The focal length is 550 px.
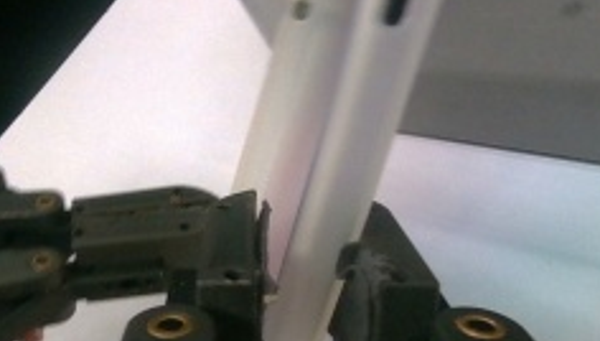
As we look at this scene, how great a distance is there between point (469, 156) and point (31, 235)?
0.598 ft

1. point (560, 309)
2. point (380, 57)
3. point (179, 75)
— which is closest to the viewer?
point (380, 57)

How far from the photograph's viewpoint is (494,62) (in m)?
0.20

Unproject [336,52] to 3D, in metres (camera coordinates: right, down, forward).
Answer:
(0.005, -0.017, 0.083)

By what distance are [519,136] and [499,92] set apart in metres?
0.02

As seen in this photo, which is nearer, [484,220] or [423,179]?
[484,220]

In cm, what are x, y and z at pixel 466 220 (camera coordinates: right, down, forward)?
(6.7, 2.1, 23.2)

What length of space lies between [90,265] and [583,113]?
0.17 metres

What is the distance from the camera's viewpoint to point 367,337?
0.251 feet

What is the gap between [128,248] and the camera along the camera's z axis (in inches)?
5.27

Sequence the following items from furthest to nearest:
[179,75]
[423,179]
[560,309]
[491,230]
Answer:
1. [179,75]
2. [423,179]
3. [491,230]
4. [560,309]

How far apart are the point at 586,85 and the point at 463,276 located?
7.9 centimetres

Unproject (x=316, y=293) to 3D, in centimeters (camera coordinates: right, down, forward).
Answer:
(0.3, 2.0, 9.1)

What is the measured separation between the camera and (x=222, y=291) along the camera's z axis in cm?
7.4

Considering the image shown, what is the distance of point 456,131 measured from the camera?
0.25 m

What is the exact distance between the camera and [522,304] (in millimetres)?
203

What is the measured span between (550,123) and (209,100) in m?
0.21

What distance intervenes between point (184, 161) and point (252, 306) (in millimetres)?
264

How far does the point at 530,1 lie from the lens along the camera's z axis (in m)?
0.18

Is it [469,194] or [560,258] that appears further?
[469,194]

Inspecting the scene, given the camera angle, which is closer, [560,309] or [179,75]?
[560,309]

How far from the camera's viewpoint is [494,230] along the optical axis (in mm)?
225

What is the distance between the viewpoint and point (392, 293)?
7.5cm
